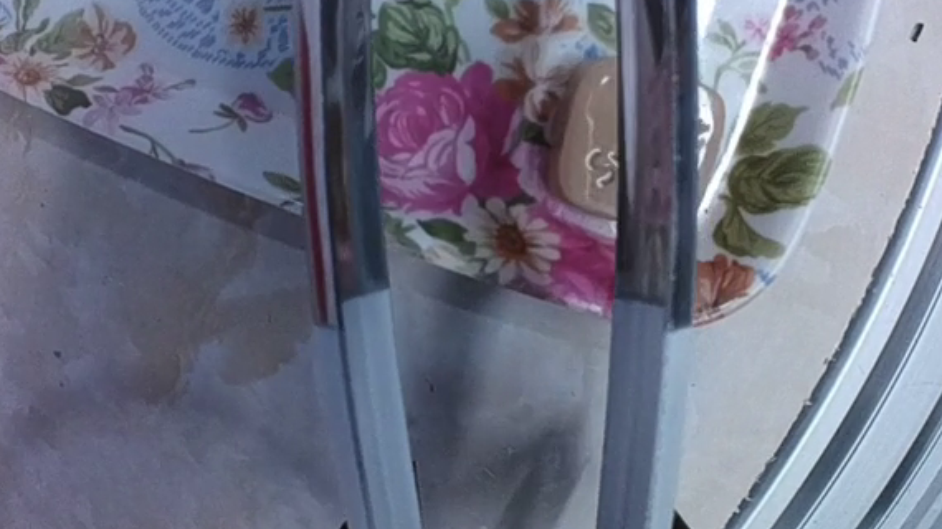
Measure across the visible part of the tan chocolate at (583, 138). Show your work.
Actual size ≈ 2.2 cm
Edge pixels: (583, 66), (583, 209)
Size in pixels = 209 - 66 = 143 px
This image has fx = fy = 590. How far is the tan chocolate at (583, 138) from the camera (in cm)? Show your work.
Depth = focal length · actual size / size in pixels = 590 · 2.2 / 143 = 9.1 cm
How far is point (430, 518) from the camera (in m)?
0.110
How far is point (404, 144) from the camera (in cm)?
9.4
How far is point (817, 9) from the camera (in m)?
0.088
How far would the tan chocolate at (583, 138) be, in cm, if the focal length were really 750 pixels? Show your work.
Depth = focal length · actual size / size in pixels = 750 · 2.2 / 143 = 11.5 cm
